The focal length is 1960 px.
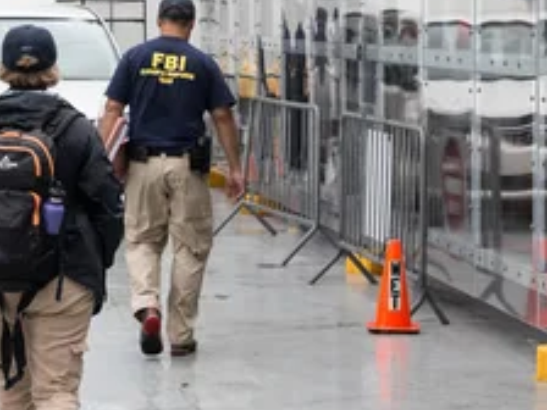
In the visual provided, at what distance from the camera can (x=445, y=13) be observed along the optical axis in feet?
39.8

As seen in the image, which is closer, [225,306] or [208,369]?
[208,369]

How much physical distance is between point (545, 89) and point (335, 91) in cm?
519

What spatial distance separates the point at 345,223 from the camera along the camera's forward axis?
1372 centimetres

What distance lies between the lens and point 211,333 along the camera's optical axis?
11.8 m

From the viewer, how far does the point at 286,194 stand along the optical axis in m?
16.2

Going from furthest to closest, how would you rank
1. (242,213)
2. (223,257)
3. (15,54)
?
(242,213), (223,257), (15,54)

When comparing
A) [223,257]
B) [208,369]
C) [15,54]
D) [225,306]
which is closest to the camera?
[15,54]

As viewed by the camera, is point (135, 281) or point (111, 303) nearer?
point (135, 281)

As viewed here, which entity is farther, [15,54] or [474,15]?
[474,15]

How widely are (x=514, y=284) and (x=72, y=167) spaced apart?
4199 mm

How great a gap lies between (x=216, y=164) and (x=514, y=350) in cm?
974

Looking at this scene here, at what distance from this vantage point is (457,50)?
11866 mm

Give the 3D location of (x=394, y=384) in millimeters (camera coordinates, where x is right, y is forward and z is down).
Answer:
(622, 10105, 923)

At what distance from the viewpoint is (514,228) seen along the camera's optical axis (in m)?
10.8

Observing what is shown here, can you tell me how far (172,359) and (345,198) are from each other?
3120 millimetres

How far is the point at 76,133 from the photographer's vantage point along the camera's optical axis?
7.20 m

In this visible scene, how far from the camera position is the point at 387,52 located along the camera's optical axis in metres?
13.6

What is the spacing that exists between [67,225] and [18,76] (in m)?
0.63

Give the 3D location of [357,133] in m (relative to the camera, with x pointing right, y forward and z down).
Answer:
(0.58, 13.38, -0.49)

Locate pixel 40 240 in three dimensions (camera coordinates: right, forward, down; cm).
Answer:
(-82, 700, 12)

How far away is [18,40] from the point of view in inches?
289

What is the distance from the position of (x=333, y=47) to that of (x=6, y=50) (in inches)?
324
